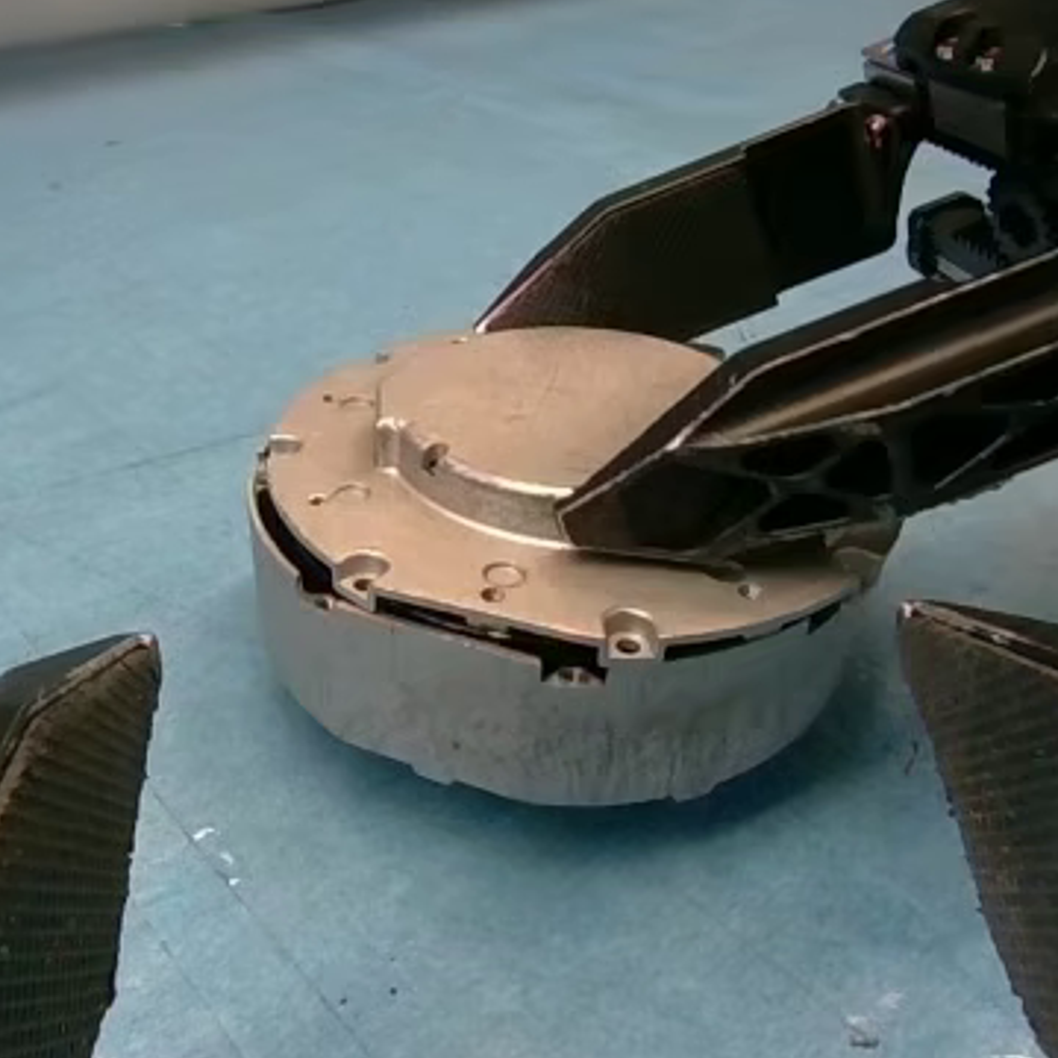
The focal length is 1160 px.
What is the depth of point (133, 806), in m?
0.100
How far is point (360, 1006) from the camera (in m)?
0.143
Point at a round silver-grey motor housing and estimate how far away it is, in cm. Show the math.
Location: (524, 668)
Edge pixels: (257, 567), (877, 567)
Span in pixels = 877 − 257 = 620 px
Real span ≈ 8.3 cm
Depth = focal length × real span / span in pixels = 1160 × 8.3 / 620 = 15.5 cm
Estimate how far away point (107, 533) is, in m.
0.232
